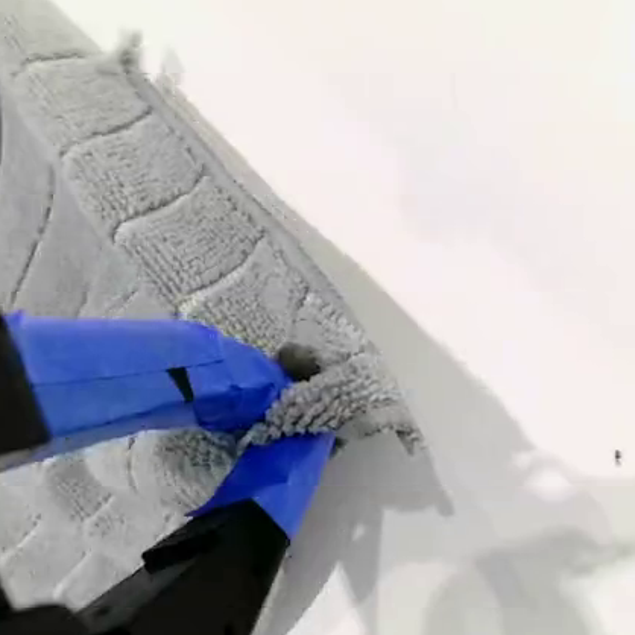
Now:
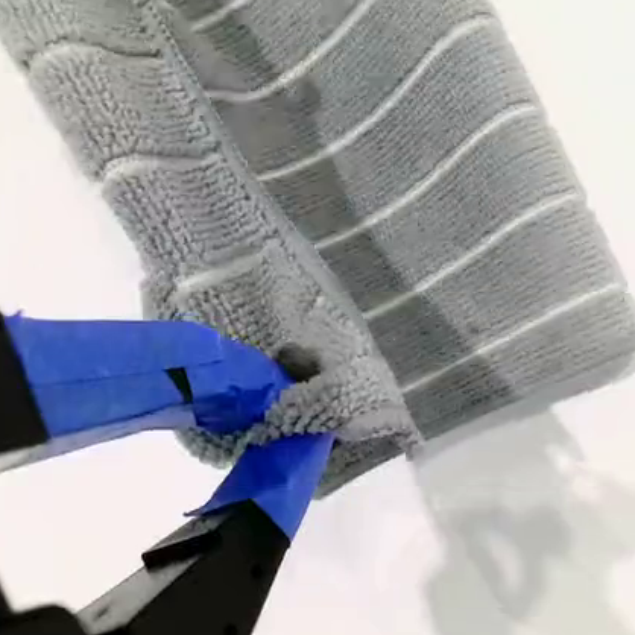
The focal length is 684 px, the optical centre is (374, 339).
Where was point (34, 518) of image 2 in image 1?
out of view
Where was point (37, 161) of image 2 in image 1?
out of view
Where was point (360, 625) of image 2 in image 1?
out of view
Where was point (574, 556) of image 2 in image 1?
out of view
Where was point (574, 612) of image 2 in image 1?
out of view
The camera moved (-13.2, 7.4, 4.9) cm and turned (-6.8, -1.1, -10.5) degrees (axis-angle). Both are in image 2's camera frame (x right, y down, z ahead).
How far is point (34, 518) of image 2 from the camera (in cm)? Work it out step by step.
In image 1: out of view, so can't triangulate
Estimated depth ≈ 27.5 cm
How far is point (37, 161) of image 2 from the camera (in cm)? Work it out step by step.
In image 1: out of view, so can't triangulate
Estimated depth ≈ 28.9 cm
